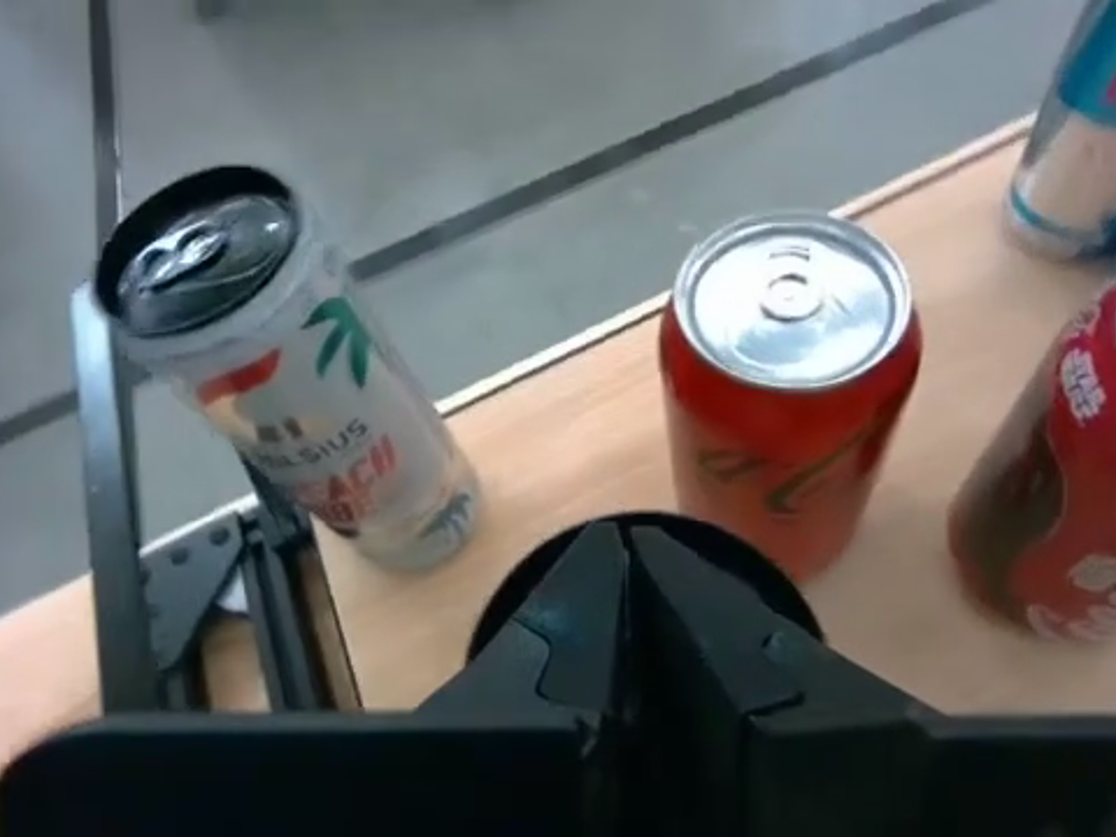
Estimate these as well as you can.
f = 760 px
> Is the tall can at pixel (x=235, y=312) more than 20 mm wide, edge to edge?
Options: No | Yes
Yes
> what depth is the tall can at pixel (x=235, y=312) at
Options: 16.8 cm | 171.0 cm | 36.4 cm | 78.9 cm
16.8 cm
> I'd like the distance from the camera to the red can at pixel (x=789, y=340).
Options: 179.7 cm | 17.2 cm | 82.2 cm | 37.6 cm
17.2 cm
